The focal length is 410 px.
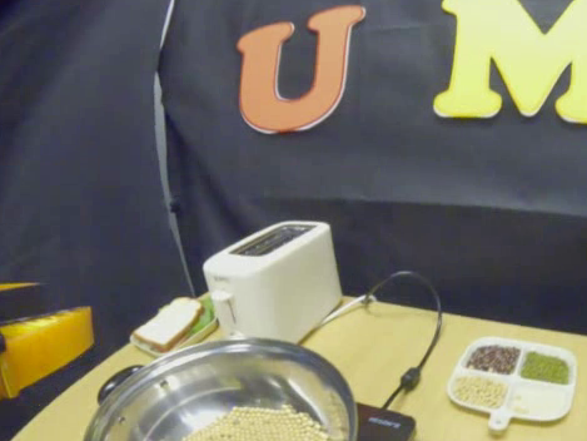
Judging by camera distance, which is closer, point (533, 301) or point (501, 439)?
point (501, 439)

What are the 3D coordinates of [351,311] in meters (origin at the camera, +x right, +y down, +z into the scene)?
(0.102, 0.185, 0.707)

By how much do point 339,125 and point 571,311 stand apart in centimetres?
59.2

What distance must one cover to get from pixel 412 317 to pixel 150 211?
2.417ft

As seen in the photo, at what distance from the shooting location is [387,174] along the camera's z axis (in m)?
0.728

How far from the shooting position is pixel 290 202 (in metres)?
0.872

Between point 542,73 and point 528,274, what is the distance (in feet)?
1.342

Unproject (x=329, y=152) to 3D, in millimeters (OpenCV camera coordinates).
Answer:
(63, -151, 790)

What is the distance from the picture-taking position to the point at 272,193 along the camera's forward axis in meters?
0.897

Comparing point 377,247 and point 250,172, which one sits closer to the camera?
point 377,247

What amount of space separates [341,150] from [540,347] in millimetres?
539

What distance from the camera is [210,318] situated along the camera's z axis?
2.301 ft

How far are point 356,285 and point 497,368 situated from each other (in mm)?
413

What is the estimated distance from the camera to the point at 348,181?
0.778 m

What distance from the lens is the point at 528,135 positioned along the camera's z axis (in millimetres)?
567

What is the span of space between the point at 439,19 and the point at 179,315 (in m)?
0.730

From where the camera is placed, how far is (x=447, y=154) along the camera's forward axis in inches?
25.70

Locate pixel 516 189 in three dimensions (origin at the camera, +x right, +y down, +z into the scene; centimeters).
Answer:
(36.0, -7.0, 59.3)

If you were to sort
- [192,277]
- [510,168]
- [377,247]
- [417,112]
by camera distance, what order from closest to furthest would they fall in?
[510,168] → [417,112] → [377,247] → [192,277]

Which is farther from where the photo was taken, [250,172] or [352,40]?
[250,172]

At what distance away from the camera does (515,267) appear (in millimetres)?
616

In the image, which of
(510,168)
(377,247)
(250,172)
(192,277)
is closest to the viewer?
(510,168)

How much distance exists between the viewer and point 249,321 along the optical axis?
1.861 ft
